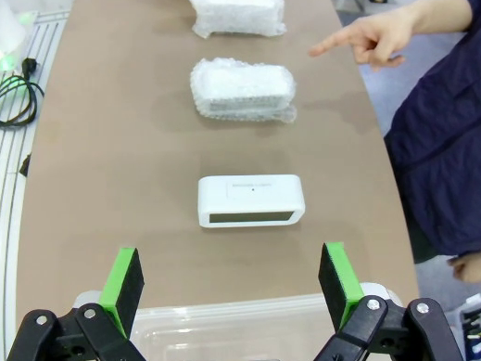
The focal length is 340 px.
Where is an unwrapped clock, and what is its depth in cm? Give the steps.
Pixel: (251, 199)
Endpoints: (197, 202), (303, 199)
Size in the image = sqrt((303 - 197)**2 + (202 - 199)**2) = 106 px
Actual size ~ 13.1 cm
Depth = focal length * actual size / size in the image = 340 * 13.1 / 106 = 42.0 cm
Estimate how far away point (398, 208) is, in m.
0.49
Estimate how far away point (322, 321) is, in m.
0.41
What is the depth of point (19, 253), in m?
0.42
